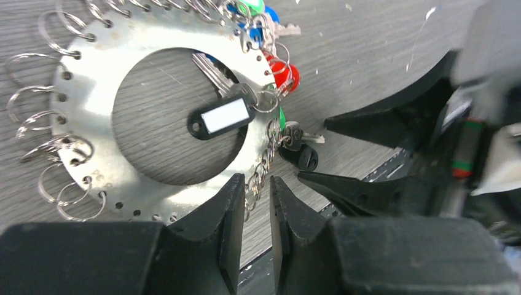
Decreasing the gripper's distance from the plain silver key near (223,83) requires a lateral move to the left.
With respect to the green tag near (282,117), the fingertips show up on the left side of the frame.
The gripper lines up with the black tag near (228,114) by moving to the left.
